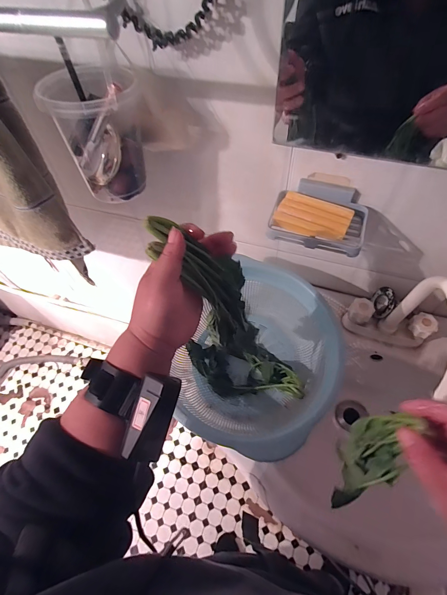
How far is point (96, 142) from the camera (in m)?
0.367
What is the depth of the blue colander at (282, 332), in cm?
50.5
